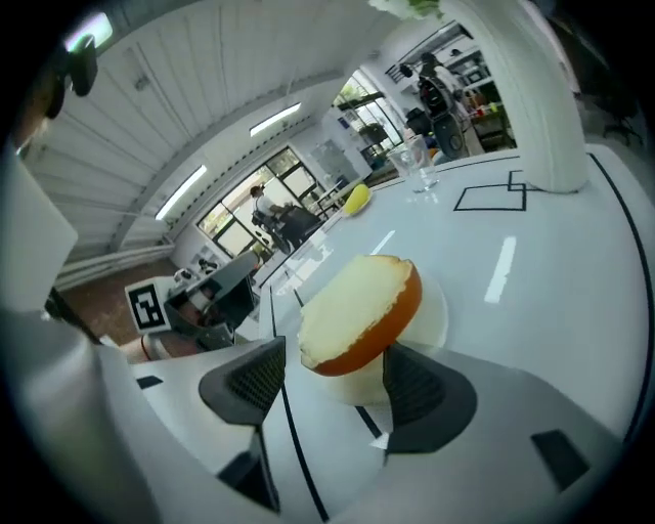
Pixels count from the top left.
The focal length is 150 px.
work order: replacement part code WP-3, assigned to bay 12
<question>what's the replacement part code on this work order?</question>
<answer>the replacement part code is WP-3.</answer>
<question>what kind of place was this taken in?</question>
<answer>it looks like a big indoor workshop or lab with a shiny white table.</answer>
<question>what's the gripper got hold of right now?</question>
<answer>it looks like a slice of bread with a brown crust.</answer>
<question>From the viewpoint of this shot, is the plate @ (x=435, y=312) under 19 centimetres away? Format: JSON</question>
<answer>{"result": true}</answer>
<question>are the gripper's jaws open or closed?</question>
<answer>they're partly open, with an item between them.</answer>
